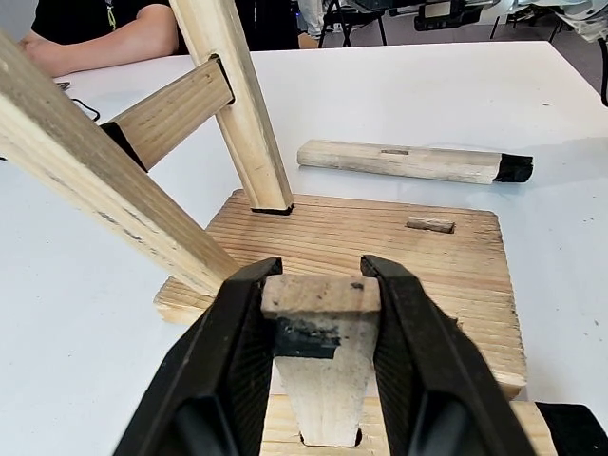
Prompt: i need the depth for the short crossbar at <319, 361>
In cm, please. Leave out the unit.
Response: 8.1

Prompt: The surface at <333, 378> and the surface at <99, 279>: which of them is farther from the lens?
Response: surface at <99, 279>

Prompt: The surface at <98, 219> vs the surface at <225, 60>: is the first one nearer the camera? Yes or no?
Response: Yes

